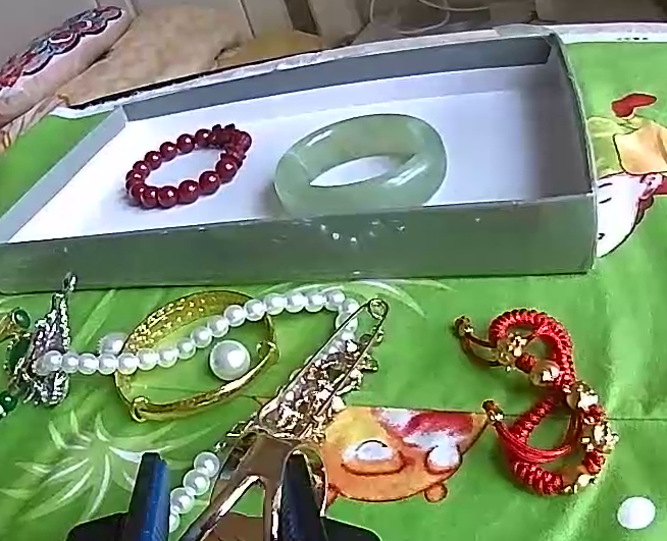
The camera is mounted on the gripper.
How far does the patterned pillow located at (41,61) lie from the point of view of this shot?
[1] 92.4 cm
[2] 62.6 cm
1
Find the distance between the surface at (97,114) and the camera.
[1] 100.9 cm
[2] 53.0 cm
2
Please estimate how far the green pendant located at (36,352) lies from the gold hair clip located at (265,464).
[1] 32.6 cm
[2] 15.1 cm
2
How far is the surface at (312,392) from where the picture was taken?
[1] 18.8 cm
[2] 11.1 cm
1
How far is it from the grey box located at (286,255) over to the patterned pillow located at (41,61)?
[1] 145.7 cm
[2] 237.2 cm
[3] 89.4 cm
3
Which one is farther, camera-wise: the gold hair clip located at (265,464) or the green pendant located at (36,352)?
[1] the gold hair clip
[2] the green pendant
2
